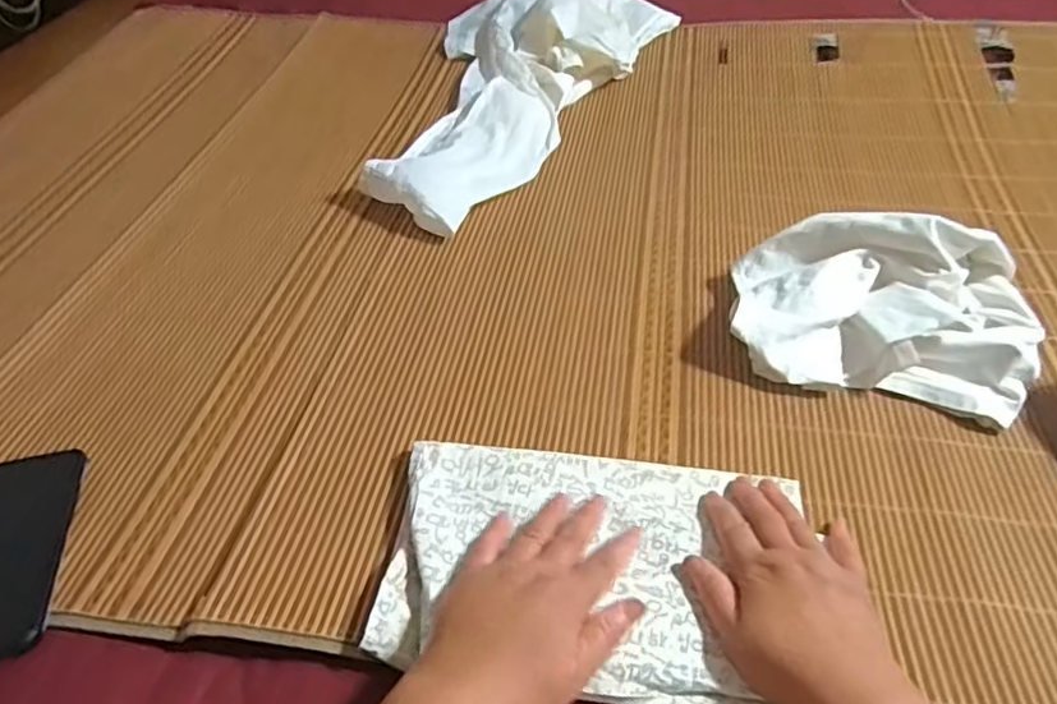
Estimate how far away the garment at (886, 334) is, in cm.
61.0
